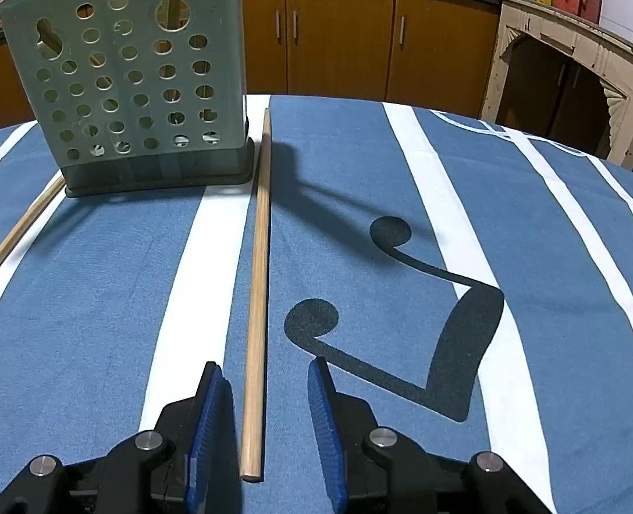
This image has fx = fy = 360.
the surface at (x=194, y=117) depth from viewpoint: 17.8 centimeters
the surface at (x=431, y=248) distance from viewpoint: 18.5 centimeters
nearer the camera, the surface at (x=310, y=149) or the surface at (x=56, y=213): the surface at (x=56, y=213)
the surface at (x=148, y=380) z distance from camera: 12.1 centimeters
